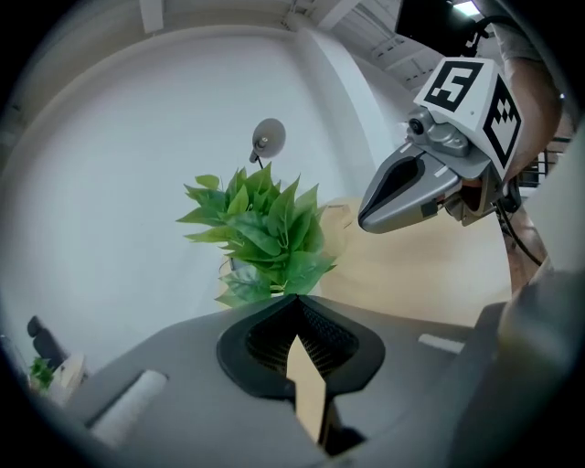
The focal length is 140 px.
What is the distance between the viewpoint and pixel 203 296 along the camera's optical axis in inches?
28.65

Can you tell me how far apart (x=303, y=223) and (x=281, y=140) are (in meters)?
0.443

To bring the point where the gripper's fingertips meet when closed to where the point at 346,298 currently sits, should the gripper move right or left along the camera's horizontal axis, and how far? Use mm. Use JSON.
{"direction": "right", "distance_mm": 90}

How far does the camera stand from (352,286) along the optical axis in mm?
253

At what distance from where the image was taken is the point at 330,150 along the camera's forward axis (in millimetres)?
1023

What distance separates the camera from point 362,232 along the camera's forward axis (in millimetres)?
434

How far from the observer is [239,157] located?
73.9cm

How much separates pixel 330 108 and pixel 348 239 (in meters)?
1.242

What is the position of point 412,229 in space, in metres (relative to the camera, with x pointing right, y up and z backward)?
(0.346, 0.005, -0.331)

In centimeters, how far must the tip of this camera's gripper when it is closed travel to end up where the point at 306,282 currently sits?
3.5

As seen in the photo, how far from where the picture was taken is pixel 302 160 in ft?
3.029

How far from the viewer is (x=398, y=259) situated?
0.266 metres

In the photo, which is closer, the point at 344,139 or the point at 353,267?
the point at 353,267

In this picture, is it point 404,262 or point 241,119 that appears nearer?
point 404,262

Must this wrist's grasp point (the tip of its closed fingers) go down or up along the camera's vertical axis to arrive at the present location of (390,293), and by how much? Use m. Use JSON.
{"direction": "down", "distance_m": 0.056}

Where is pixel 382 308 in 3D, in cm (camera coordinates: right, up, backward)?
(14.2, -12.4, -18.3)

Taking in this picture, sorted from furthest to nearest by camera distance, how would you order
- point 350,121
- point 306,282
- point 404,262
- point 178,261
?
1. point 350,121
2. point 178,261
3. point 404,262
4. point 306,282

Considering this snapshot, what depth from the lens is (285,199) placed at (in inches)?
6.57

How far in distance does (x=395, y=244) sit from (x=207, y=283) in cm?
94.9

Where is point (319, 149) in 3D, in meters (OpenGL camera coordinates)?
(0.197, 0.642, -0.977)

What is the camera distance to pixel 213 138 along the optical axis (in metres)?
0.653

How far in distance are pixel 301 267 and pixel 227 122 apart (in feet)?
3.193

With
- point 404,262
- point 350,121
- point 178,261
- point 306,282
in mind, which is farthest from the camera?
point 350,121

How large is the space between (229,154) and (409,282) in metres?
0.956

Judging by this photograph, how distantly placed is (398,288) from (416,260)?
0.295ft

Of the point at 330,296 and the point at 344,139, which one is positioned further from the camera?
the point at 344,139

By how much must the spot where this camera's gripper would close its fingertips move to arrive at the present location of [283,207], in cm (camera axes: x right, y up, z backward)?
(-2.1, 8.4, -5.9)
